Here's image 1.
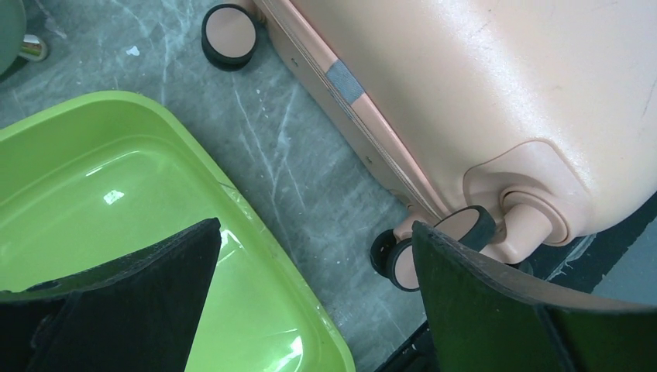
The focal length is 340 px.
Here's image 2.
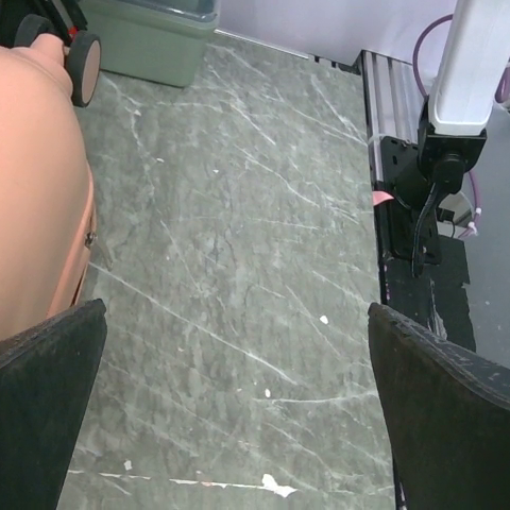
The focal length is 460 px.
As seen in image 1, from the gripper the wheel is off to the left.
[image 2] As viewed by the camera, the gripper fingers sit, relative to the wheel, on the right.
